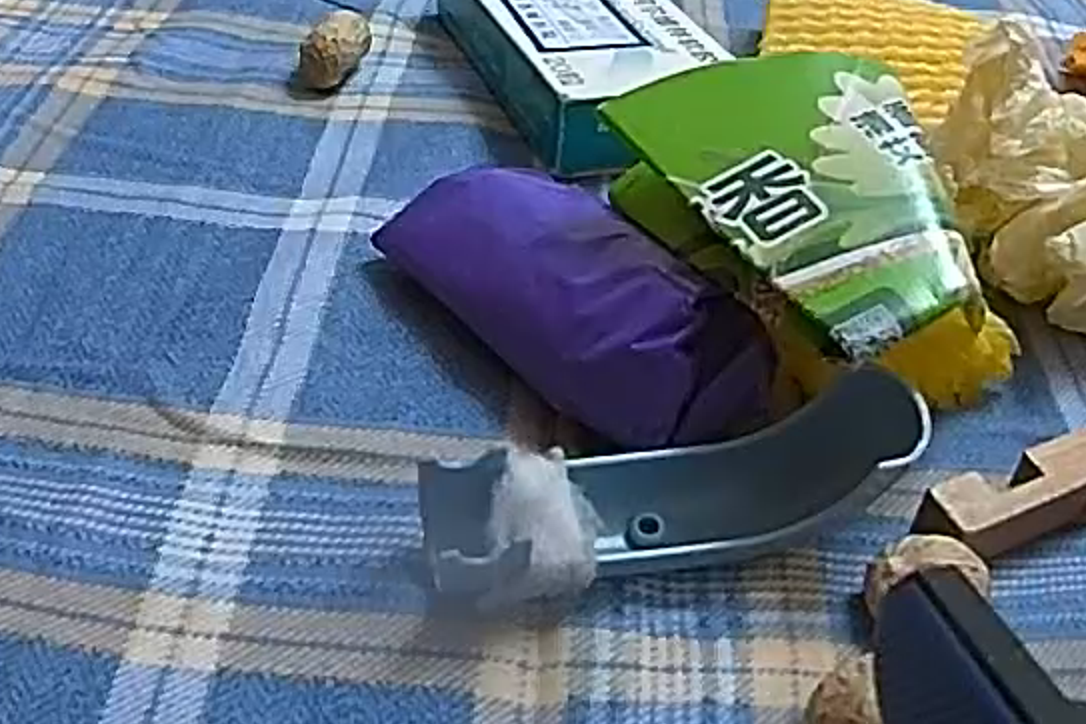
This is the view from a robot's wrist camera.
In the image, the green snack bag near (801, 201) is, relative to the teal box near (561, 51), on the right.
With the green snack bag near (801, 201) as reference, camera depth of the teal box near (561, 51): farther.
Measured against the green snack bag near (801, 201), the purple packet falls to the left in the image.
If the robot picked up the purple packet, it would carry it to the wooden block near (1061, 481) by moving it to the right in the frame.
